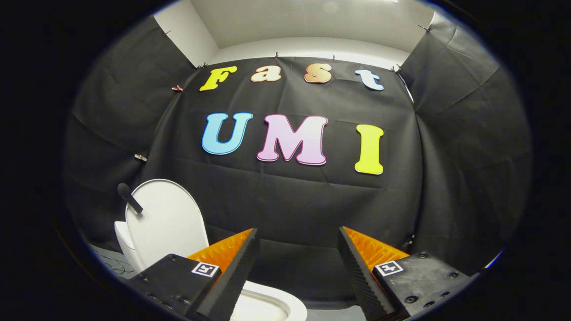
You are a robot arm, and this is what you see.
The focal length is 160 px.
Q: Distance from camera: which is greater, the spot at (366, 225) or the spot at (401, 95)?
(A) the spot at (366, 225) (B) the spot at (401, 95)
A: B
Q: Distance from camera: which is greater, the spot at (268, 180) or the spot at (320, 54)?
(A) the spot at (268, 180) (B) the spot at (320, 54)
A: B
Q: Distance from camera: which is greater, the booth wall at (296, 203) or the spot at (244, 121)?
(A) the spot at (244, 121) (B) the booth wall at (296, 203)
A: A
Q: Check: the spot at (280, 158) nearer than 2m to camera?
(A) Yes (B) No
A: A
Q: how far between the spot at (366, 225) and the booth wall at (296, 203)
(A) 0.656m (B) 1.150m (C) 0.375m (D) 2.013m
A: C
